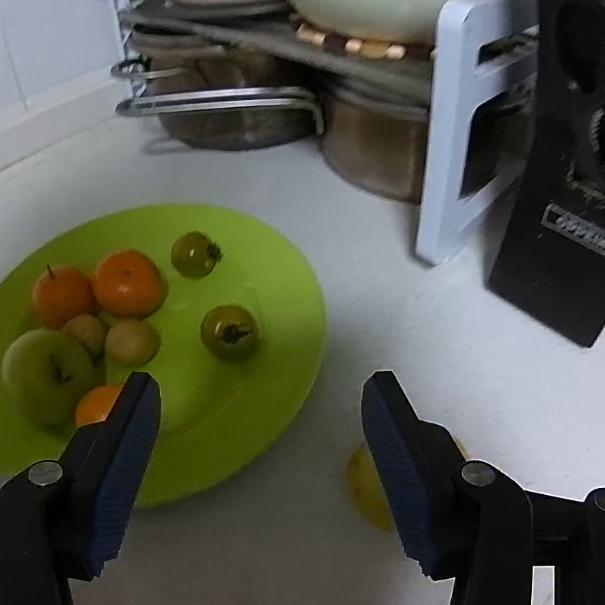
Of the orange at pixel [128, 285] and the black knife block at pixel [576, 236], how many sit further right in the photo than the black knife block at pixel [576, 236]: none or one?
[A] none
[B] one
[A]

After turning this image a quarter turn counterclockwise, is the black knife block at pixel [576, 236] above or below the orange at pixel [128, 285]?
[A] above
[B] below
[A]

